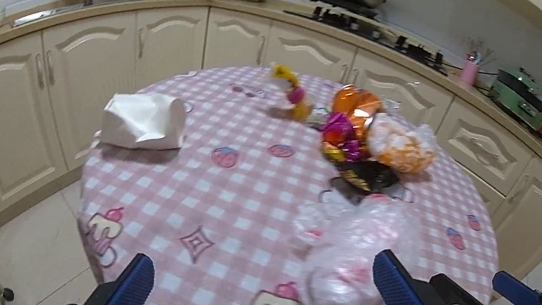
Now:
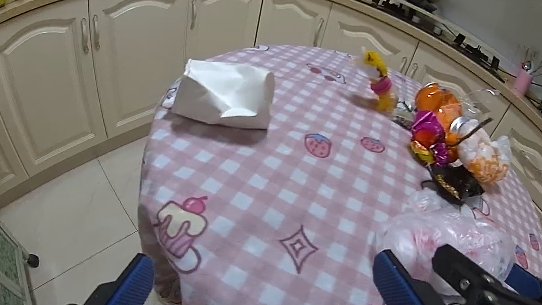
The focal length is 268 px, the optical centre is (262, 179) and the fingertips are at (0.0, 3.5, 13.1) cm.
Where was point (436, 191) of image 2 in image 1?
[345, 186]
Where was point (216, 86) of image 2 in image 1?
[135, 115]
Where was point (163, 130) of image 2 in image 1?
[95, 157]
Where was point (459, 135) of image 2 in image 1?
[367, 130]
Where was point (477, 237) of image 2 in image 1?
[366, 221]
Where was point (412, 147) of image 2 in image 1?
[323, 148]
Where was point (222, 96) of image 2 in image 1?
[139, 124]
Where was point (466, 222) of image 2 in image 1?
[359, 210]
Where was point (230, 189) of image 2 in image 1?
[142, 200]
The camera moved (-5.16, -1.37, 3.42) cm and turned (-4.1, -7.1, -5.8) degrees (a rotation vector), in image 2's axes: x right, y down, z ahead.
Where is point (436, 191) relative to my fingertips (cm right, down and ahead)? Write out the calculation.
Same point in image 1: (345, 186)
Lens distortion: too large to triangulate
Depth by eye ~ 22.6 cm
Right of the camera ~ 17.3 cm
Down from the camera ~ 1.2 cm
From the fingertips = (right, down, depth) - fingertips = (17.3, 1.2, 22.6) - (0.0, 3.5, 13.1) = (17.3, -2.3, 9.5) cm
Would the fingertips close on that exact spot? no
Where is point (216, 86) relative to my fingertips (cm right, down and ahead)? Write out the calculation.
Same point in image 1: (135, 115)
Lens distortion: too large to triangulate
Depth by eye ~ 22.3 cm
Right of the camera ~ -4.0 cm
Down from the camera ~ -8.2 cm
From the fingertips = (right, down, depth) - fingertips = (-4.0, -8.2, 22.3) - (0.0, 3.5, 13.1) = (-4.0, -11.7, 9.2) cm
Would the fingertips close on that exact spot? no
